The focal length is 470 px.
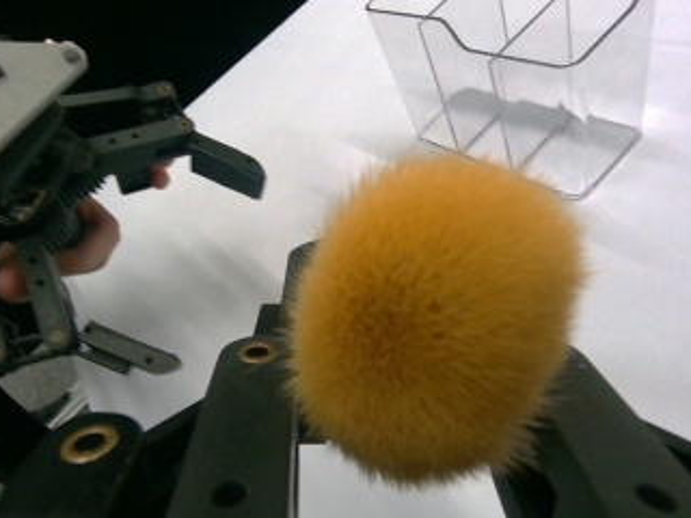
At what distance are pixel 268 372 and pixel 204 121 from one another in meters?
0.46

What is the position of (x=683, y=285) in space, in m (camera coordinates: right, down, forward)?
(0.149, 0.012, 0.211)

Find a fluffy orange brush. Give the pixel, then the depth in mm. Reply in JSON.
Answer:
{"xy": [432, 314], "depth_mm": 53}

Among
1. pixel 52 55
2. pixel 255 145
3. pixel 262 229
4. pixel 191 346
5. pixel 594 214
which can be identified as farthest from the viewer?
pixel 255 145

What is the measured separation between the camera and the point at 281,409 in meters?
0.07

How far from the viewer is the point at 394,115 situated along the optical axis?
365mm

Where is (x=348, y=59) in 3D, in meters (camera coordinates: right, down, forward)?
(0.003, -0.188, 0.440)

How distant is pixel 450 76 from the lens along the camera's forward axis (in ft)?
0.83

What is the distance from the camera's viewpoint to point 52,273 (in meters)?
0.18

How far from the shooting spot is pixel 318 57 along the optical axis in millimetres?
464

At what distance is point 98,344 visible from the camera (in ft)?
0.59

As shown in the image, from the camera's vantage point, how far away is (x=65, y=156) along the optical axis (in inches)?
7.54

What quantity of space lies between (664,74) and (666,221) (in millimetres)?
110

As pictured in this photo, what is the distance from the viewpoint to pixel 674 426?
18.4 cm

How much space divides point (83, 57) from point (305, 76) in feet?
1.04

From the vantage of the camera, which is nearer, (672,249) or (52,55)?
(52,55)

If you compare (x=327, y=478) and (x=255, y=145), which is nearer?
(x=327, y=478)

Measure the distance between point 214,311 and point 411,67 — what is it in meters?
0.20
